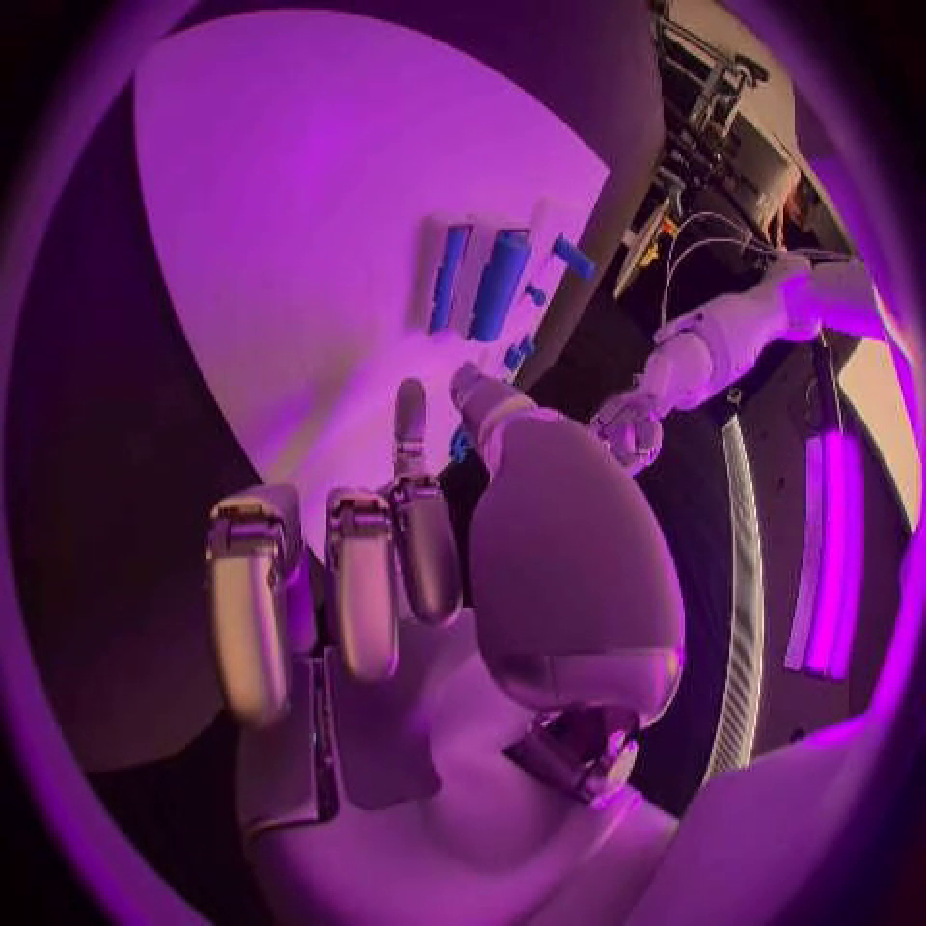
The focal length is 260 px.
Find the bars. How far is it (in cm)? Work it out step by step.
Position in the image: (498, 284)
Endpoints: (478, 341), (517, 230)
Apparent size = sqrt((517 - 478)^2 + (341 - 230)^2) = 118 px
Actual size: about 6.5 cm
Distance from the camera = focal length * actual size / apparent size = 260 * 6.5 / 118 = 14.3 cm
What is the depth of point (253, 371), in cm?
8.4
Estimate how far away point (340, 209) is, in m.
0.074
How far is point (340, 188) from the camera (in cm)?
6.8
